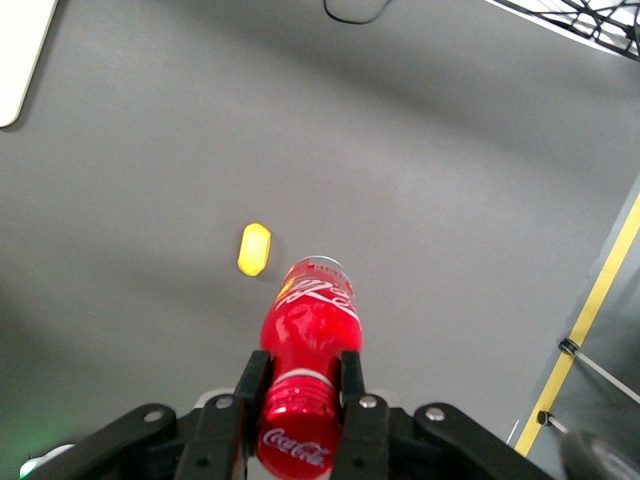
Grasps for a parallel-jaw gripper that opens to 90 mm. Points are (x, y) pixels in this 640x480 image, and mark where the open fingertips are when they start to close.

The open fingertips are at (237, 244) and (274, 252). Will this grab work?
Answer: Yes

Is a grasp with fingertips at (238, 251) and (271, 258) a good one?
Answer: Yes

